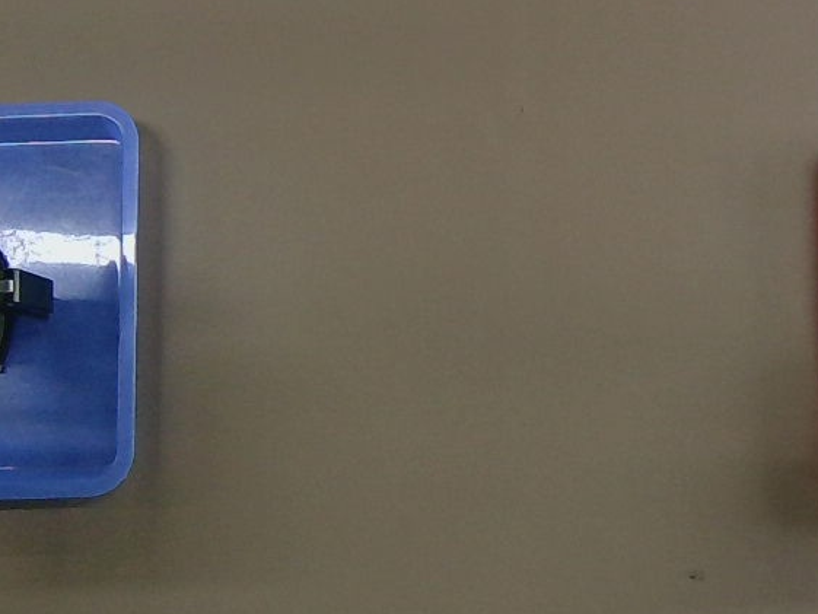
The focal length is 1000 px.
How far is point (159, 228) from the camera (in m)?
0.870
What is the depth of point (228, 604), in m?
0.832
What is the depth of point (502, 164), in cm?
88.0
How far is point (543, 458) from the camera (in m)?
0.847
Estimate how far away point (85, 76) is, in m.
0.882
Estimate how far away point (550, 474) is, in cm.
84.3
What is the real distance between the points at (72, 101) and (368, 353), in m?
0.334
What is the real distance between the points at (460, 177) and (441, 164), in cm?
2.1
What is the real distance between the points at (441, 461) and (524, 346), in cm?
12.0
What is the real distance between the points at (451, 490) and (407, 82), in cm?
35.9
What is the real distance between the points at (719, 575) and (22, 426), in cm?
60.0
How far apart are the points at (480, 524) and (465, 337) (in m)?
0.158
